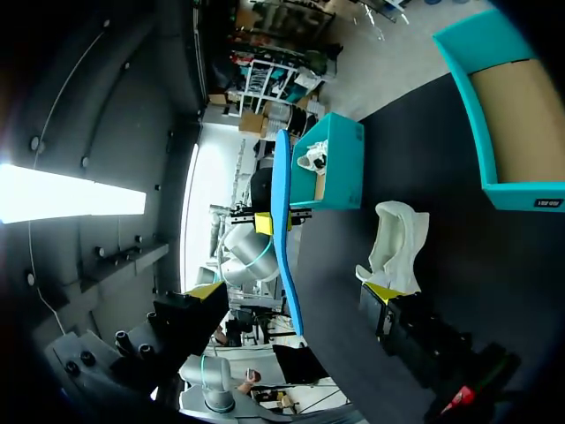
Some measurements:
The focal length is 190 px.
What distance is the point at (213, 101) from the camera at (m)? 3.855 meters
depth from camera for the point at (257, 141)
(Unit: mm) 4352 millimeters
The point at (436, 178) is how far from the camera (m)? 0.305 meters
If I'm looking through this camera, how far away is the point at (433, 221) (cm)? 31.1 centimeters
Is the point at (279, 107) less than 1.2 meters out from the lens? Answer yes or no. no
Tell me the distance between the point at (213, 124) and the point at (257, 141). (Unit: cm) 142.4 centimeters
